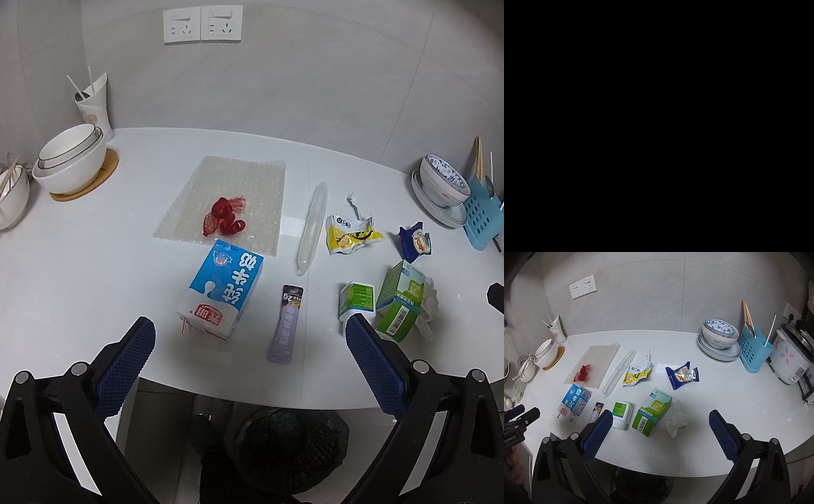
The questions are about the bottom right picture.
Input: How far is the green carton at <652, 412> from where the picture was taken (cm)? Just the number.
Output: 25.5
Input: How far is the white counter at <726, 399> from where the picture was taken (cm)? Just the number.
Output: 31.6
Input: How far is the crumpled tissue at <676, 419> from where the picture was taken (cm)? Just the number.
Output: 27.4
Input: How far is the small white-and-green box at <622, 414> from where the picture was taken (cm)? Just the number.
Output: 25.8
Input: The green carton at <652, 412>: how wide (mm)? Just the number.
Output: 51
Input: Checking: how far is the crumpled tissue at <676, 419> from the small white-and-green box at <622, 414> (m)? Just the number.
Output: 0.129
